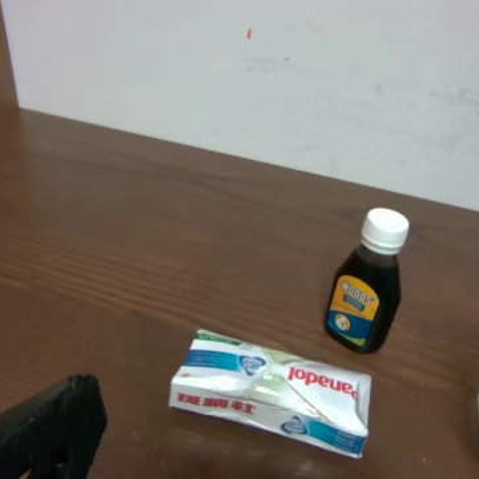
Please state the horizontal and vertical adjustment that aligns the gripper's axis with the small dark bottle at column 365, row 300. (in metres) right 0.048, then down 0.105
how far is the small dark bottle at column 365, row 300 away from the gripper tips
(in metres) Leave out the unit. 0.225
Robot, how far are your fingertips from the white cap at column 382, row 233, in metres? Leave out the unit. 0.206
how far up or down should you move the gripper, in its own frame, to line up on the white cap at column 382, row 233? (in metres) down 0.051
